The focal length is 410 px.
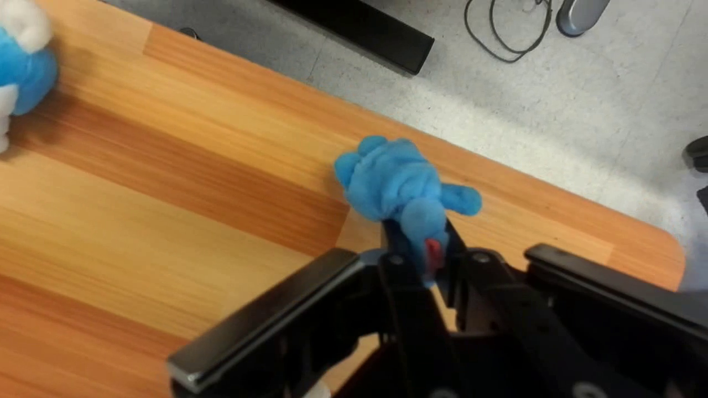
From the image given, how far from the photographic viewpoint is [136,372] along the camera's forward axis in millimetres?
203

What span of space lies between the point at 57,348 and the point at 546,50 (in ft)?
2.95

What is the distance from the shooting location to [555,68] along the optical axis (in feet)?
2.70

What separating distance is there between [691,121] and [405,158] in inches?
37.88

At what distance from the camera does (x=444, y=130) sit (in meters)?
0.82

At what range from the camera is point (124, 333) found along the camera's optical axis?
20.1 cm

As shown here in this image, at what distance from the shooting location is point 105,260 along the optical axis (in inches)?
7.78

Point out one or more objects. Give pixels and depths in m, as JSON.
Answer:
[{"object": "blue plush toy", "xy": [392, 177], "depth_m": 0.173}]

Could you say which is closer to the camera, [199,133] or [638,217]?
[199,133]

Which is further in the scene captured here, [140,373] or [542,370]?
[140,373]

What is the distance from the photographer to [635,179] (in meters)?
0.85

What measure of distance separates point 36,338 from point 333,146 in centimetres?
17.3

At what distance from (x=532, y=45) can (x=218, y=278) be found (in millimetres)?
827

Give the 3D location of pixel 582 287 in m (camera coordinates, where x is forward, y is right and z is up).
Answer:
(0.111, 0.062, -0.024)

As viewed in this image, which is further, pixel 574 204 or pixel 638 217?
pixel 638 217

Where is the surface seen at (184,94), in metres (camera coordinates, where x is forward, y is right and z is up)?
(0.194, -0.082, 0.051)

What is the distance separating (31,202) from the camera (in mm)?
194

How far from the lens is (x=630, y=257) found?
216 millimetres
